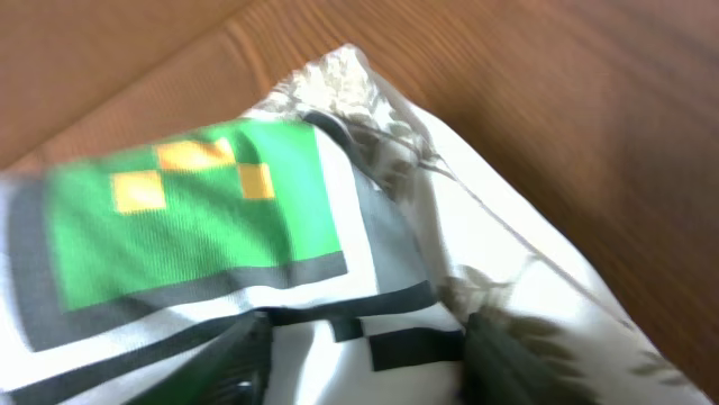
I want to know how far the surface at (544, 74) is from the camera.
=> 229 mm
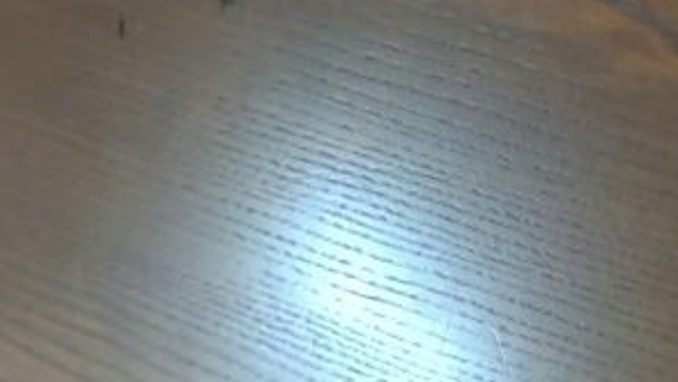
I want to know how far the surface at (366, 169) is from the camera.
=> 240 mm
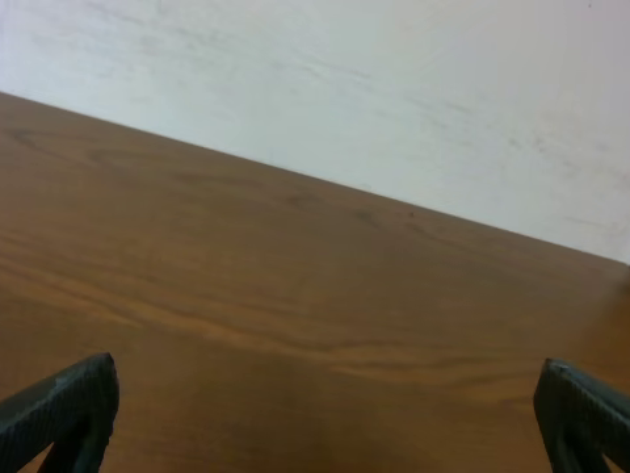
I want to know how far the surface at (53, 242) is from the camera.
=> 358 mm
